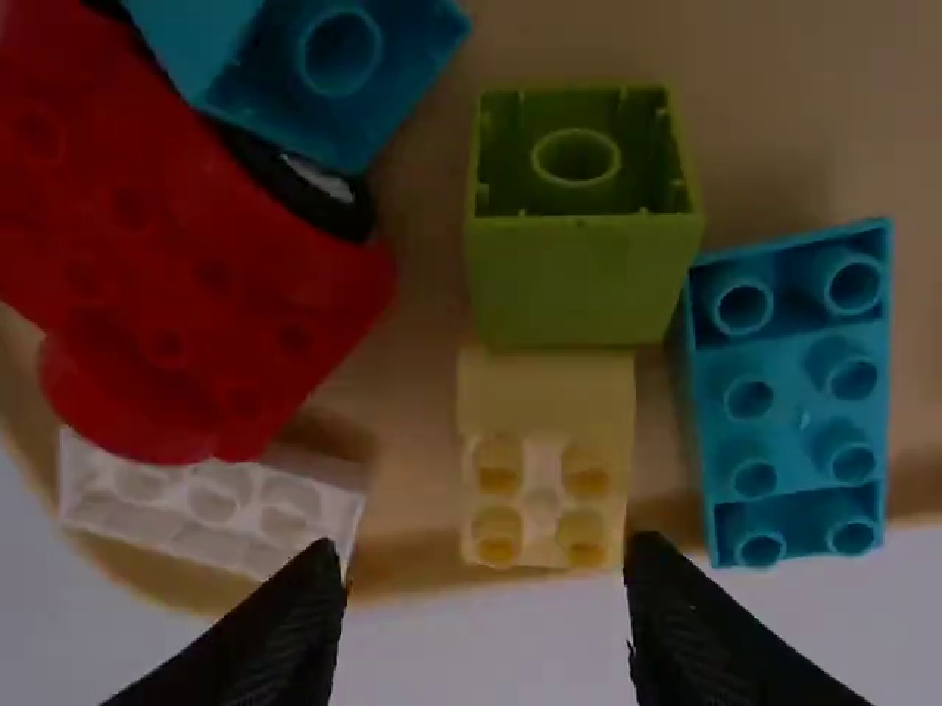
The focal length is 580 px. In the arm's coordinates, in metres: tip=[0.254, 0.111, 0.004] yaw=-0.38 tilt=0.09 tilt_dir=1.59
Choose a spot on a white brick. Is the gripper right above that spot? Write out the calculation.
White brick: at (208, 508)
Where the gripper would land: (489, 505)
Offset right in the image ≈ -0.059 m
Offset up in the image ≈ -0.008 m
Image right, in the arm's axes = (cos(yaw), sin(yaw)) = (cos(-0.38), sin(-0.38)) = (0.929, -0.371)
Image up, in the arm's axes = (-sin(yaw), cos(yaw)) = (0.371, 0.929)
Move = offset right · image right + offset up · image up = -0.059 · (0.929, -0.371) + (-0.008) · (0.371, 0.929) = (-0.058, 0.014) m
Goal = tip + move = (0.254, 0.111) + (-0.058, 0.014) = (0.196, 0.125) m
Length of the move = √((-0.058)² + 0.014²) = 0.060 m
Lined up (within 0.02 m)? 0.060 ≥ 0.02, so no
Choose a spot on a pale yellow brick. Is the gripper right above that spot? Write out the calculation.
Pale yellow brick: at (546, 500)
Where the gripper would land: (489, 505)
Offset right in the image ≈ 0.011 m
Offset up in the image ≈ 0.001 m
Image right, in the arm's axes = (cos(yaw), sin(yaw)) = (cos(-0.38), sin(-0.38)) = (0.929, -0.371)
Image up, in the arm's axes = (-sin(yaw), cos(yaw)) = (0.371, 0.929)
Move = offset right · image right + offset up · image up = 0.011 · (0.929, -0.371) + 0.001 · (0.371, 0.929) = (0.011, -0.003) m
Goal = tip + move = (0.254, 0.111) + (0.011, -0.003) = (0.265, 0.108) m
Length of the move = √(0.011² + (-0.003)²) = 0.011 m
Lined up (within 0.02 m)? 0.011 < 0.02, so yes
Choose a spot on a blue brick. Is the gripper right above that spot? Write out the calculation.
Blue brick: at (797, 391)
Where the gripper would land: (489, 505)
Offset right in the image ≈ 0.052 m
Offset up in the image ≈ 0.026 m
Image right, in the arm's axes = (cos(yaw), sin(yaw)) = (cos(-0.38), sin(-0.38)) = (0.929, -0.371)
Image up, in the arm's axes = (-sin(yaw), cos(yaw)) = (0.371, 0.929)
Move = offset right · image right + offset up · image up = 0.052 · (0.929, -0.371) + 0.026 · (0.371, 0.929) = (0.058, 0.005) m
Goal = tip + move = (0.254, 0.111) + (0.058, 0.005) = (0.312, 0.116) m
Length of the move = √(0.058² + 0.005²) = 0.058 m
Lined up (within 0.02 m)? 0.058 ≥ 0.02, so no
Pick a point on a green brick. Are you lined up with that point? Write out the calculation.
Green brick: at (583, 280)
Where the gripper would land: (489, 505)
Offset right in the image ≈ 0.015 m
Offset up in the image ≈ 0.046 m
Image right, in the arm's axes = (cos(yaw), sin(yaw)) = (cos(-0.38), sin(-0.38)) = (0.929, -0.371)
Image up, in the arm's axes = (-sin(yaw), cos(yaw)) = (0.371, 0.929)
Move = offset right · image right + offset up · image up = 0.015 · (0.929, -0.371) + 0.046 · (0.371, 0.929) = (0.031, 0.037) m
Goal = tip + move = (0.254, 0.111) + (0.031, 0.037) = (0.285, 0.148) m
Length of the move = √(0.031² + 0.037²) = 0.048 m
Lined up (within 0.02 m)? 0.048 ≥ 0.02, so no
